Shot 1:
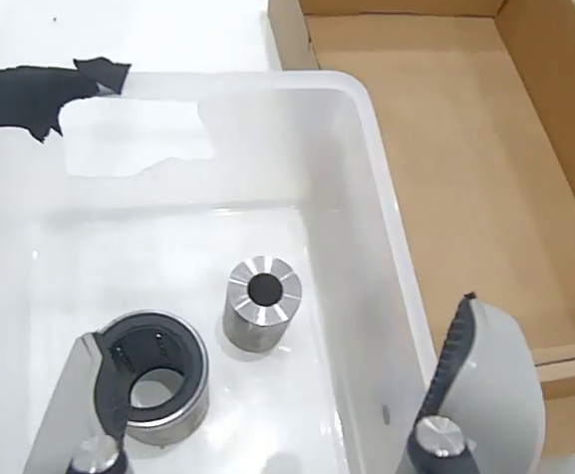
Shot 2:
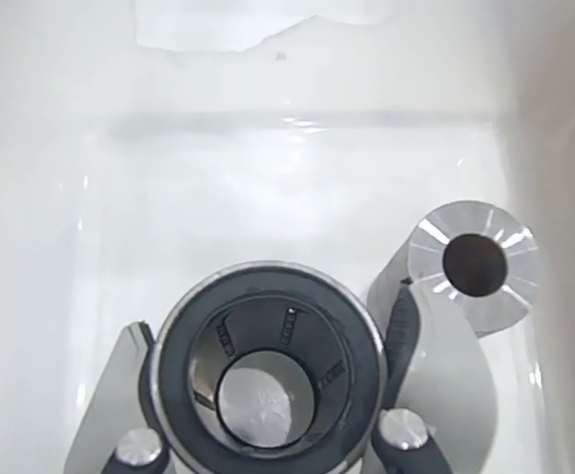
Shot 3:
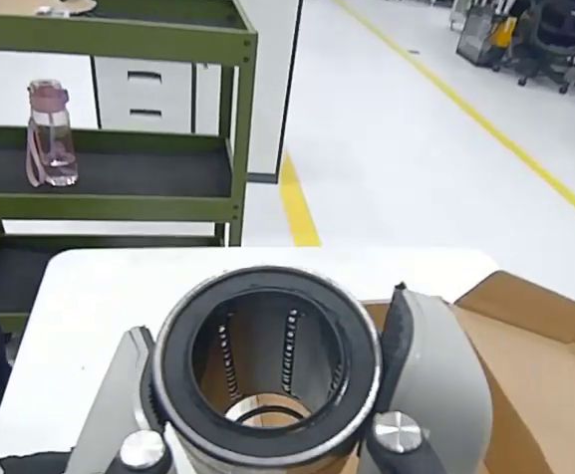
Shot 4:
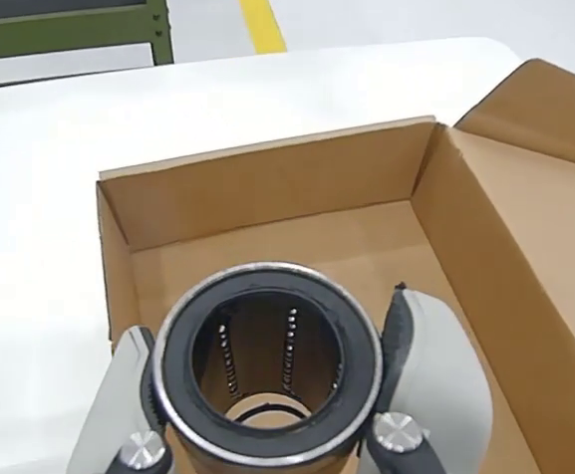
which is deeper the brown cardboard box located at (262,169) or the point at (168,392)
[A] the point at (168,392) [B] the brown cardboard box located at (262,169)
B
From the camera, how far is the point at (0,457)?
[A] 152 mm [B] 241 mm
B
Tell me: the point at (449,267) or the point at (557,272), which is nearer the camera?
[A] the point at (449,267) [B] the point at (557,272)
B
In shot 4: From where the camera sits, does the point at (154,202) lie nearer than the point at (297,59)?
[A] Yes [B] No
A
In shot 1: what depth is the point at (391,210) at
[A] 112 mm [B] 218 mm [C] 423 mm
B
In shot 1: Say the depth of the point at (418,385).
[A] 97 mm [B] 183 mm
B
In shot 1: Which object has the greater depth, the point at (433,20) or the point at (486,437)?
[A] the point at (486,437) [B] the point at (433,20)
B
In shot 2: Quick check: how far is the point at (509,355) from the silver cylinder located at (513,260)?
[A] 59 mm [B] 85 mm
A
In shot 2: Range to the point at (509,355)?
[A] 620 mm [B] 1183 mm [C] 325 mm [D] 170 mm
D
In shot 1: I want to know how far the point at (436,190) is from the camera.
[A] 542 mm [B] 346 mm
B
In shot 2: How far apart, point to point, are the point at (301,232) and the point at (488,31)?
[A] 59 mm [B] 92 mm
B
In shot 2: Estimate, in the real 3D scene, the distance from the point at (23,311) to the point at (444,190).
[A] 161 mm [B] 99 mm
A
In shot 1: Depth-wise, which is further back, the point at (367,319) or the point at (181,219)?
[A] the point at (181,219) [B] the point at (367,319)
A
